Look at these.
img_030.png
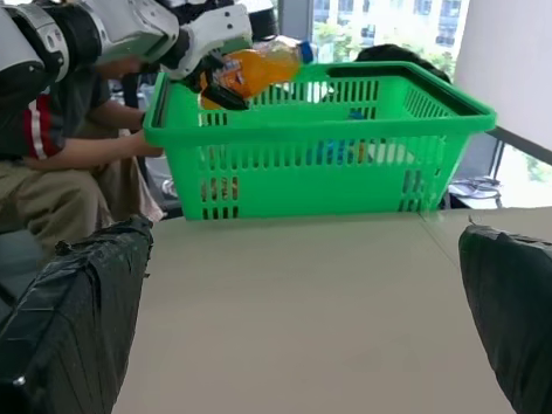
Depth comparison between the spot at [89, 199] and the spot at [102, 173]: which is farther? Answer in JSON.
{"answer": "spot at [102, 173]"}
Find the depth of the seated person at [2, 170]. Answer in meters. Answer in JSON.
{"answer_m": 0.995}
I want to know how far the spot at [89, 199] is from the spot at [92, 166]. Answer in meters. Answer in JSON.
{"answer_m": 0.113}
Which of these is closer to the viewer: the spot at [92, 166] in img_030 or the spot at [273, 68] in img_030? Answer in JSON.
{"answer": "spot at [273, 68] in img_030"}
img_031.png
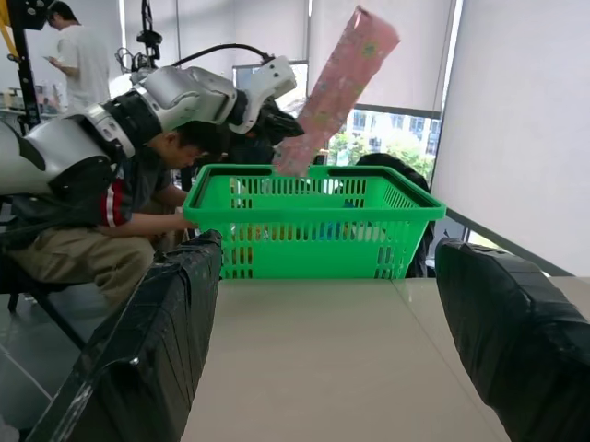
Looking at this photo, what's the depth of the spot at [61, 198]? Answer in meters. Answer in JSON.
{"answer_m": 0.353}
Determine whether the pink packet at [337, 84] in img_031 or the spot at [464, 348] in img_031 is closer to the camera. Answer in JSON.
{"answer": "spot at [464, 348] in img_031"}
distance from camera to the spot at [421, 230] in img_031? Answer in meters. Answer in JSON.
{"answer_m": 0.579}
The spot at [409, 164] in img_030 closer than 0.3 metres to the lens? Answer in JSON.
{"answer": false}
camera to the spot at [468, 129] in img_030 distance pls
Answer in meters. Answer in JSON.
{"answer_m": 0.551}
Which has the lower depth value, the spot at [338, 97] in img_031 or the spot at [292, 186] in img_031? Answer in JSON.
{"answer": "spot at [338, 97] in img_031"}
